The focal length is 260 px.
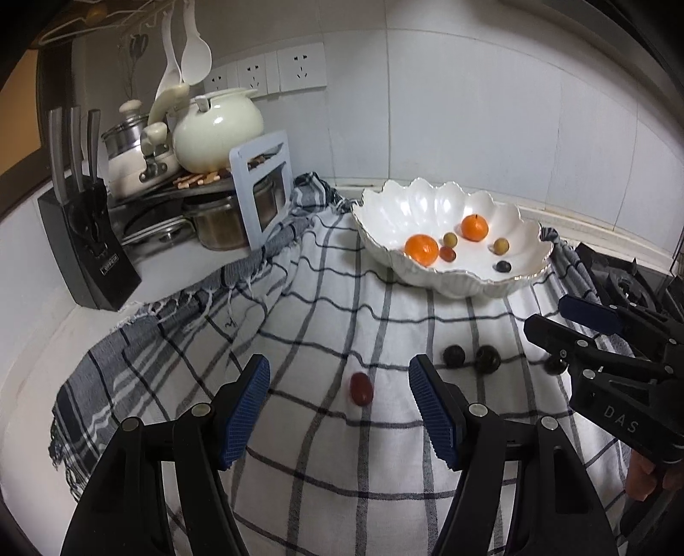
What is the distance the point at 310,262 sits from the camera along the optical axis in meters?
0.360

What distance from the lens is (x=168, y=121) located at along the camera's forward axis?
0.306m

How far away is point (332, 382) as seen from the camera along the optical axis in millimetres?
227

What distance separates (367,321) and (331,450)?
0.452 ft

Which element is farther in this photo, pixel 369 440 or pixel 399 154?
pixel 399 154

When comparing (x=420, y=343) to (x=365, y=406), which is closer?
(x=365, y=406)

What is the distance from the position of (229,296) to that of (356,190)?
1.000 feet

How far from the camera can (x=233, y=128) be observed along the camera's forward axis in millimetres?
312

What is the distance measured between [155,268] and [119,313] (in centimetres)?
11.8

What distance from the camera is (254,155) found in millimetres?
312

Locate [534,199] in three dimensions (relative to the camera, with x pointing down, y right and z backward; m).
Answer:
(-0.184, 0.399, -0.403)

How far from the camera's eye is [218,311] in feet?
0.989

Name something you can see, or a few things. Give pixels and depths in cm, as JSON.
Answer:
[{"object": "white bowl", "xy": [505, 282], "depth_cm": 21.8}, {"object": "checked cloth", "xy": [299, 307], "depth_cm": 29.8}, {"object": "red grape", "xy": [360, 388], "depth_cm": 20.7}]

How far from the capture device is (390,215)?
0.396 meters

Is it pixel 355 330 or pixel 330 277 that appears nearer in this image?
pixel 355 330

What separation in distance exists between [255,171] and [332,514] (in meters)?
0.395

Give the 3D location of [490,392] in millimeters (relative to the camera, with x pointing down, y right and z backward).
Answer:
(95, 140, -201)

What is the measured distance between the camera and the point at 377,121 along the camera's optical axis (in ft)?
1.276
